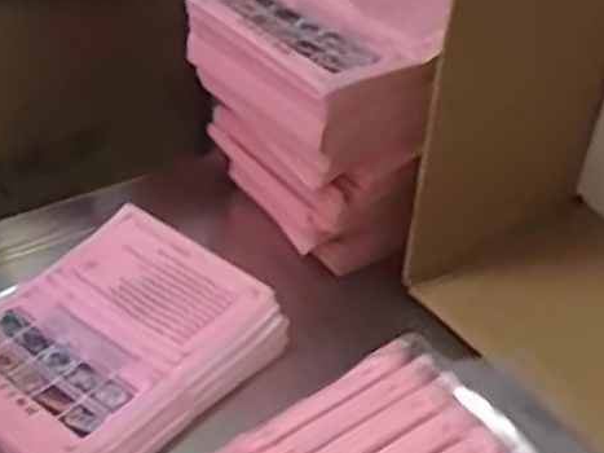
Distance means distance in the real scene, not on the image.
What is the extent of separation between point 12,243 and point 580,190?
1.323 ft

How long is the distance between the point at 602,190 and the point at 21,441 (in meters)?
0.437

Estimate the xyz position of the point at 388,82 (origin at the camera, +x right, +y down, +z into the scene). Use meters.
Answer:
(0.050, -0.083, 0.530)

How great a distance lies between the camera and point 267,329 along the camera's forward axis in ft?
1.777

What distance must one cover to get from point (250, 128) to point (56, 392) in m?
0.198

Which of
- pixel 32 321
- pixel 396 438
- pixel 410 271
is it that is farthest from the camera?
pixel 410 271

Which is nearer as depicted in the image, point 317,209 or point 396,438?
point 396,438

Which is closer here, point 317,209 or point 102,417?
point 102,417

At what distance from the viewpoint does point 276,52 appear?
0.524m

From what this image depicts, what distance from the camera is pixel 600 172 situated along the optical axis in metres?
0.667

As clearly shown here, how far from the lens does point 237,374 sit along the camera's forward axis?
52.9 centimetres

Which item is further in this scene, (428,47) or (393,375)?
(428,47)

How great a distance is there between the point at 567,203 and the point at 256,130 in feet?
0.841

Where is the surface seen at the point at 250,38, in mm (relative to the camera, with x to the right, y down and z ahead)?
(-30, -109, 526)

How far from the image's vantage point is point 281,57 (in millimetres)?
522

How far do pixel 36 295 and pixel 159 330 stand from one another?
82 millimetres

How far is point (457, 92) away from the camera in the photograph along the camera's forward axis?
1.737 feet

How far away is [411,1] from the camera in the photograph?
0.584 meters

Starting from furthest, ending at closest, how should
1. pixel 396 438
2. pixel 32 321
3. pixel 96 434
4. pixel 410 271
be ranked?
pixel 410 271 > pixel 32 321 > pixel 96 434 > pixel 396 438

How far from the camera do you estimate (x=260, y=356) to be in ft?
1.765

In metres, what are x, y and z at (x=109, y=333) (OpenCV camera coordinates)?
(-0.112, 0.062, 0.523)

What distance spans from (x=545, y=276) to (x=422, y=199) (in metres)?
0.107

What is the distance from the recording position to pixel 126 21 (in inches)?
31.55
